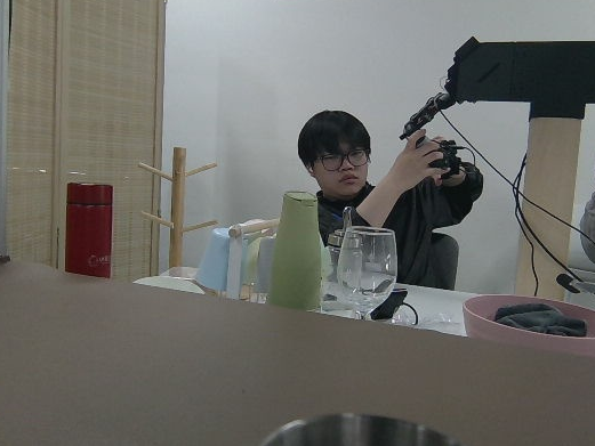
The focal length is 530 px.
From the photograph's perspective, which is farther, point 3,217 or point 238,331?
point 3,217

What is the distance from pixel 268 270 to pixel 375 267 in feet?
0.58

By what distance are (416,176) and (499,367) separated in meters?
0.82

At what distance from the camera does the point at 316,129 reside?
1380 millimetres

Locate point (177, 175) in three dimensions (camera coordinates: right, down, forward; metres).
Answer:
(-0.232, -0.093, 1.035)

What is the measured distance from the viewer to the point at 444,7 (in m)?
2.31

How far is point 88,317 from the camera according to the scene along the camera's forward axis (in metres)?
0.56

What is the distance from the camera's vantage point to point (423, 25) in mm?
2342

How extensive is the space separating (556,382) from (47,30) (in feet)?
5.05

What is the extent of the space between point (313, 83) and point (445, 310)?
1720mm

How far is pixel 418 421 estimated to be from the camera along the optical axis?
1.209ft

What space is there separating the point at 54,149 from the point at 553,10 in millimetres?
1997

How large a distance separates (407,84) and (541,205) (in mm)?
1456

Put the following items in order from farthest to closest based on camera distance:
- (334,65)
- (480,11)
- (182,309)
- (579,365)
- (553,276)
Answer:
1. (334,65)
2. (480,11)
3. (553,276)
4. (182,309)
5. (579,365)

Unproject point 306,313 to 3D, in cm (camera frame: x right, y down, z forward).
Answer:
(1.1, 10.5, 61.7)

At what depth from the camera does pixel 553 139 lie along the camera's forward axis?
3.420ft

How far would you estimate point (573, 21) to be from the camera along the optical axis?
2.15 m

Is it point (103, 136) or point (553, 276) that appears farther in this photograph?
point (103, 136)

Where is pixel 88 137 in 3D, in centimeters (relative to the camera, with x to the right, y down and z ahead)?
(-64.8, -26.6, 166.8)

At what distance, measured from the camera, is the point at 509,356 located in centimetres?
50.4

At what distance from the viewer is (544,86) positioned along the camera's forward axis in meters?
1.04

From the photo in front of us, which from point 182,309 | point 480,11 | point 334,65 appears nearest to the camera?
point 182,309

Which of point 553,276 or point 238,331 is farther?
point 553,276
